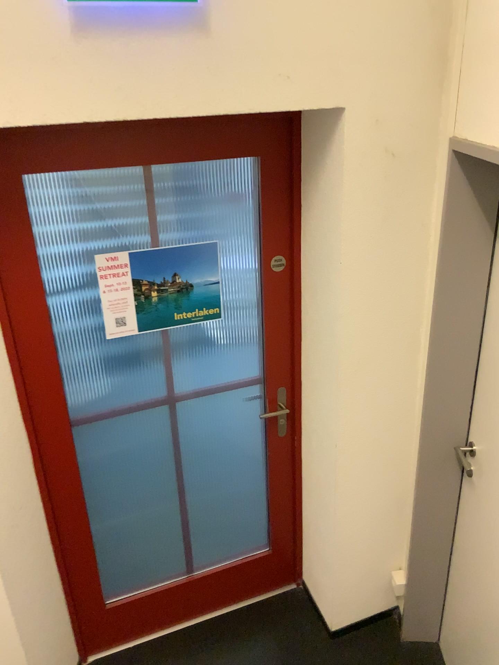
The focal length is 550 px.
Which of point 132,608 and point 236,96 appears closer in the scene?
point 236,96

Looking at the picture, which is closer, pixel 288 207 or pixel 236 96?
pixel 236 96

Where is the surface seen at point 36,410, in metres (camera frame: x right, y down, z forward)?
(-0.71, 0.29, 1.86)

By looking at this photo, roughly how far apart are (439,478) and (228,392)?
85 cm

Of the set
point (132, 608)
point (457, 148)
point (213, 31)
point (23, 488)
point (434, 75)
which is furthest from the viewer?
point (132, 608)

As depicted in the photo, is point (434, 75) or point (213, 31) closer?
point (213, 31)

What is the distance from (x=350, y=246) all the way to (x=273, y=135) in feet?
1.50

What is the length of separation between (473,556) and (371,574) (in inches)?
22.6

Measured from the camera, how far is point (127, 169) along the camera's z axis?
1.70 metres

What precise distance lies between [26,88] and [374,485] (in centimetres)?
177

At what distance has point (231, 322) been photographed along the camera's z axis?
2074mm

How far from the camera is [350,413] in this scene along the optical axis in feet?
6.49

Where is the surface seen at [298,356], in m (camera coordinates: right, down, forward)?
(0.20, 0.12, 2.15)

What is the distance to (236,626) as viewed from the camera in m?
2.45

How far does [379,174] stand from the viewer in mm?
1669

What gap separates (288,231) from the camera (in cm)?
199

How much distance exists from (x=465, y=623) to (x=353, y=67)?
1.88 meters

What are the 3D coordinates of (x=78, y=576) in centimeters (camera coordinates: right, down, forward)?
(-67, 99, 217)

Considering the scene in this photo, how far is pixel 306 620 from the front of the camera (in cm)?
246

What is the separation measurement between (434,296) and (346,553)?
1.12m

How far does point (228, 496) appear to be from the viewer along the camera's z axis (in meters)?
2.37

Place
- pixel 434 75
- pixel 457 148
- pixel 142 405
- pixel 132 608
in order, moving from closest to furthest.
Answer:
pixel 457 148, pixel 434 75, pixel 142 405, pixel 132 608

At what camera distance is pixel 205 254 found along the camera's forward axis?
191cm
